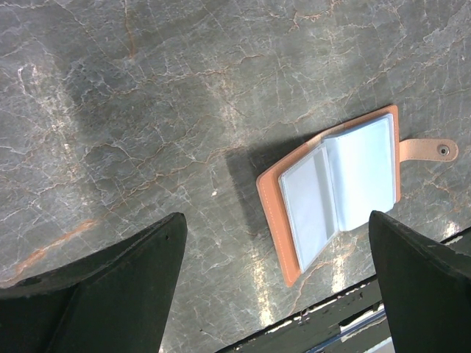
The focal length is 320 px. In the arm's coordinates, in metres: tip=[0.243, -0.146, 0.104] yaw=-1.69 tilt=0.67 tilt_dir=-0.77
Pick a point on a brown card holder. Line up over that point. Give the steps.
Brown card holder: at (436, 150)
Going straight down, the gripper lands at: (218, 161)
Gap right in the picture ~ 0.198 m
Gap up in the picture ~ -0.012 m (measured parallel to the ground, though from here the point appears above the landing spot)
Picture right, in the arm's axes = (cos(yaw), sin(yaw)) = (cos(-1.69), sin(-1.69)) = (-0.119, -0.993)
Picture up, in the arm's axes = (-sin(yaw), cos(yaw)) = (0.993, -0.119)
Move = gap right * picture right + gap up * picture up = 0.198 * (-0.119, -0.993) + (-0.012) * (0.993, -0.119) = (-0.035, -0.195) m
New position = tip + move = (0.243, -0.146) + (-0.035, -0.195) = (0.208, -0.341) m
Length of the move = sqrt((-0.035)**2 + (-0.195)**2) = 0.198 m
Already lined up (within 0.02 m)? 0.198 >= 0.02, so no
